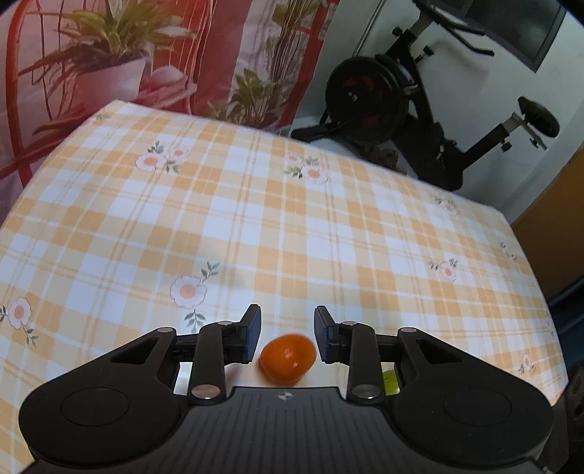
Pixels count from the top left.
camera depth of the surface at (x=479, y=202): 1168 millimeters
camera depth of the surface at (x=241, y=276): 238 millimeters
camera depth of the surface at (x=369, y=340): 88 millimeters
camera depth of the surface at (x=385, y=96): 1048 millimeters
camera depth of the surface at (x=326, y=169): 374 millimeters
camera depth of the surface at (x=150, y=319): 190 millimeters
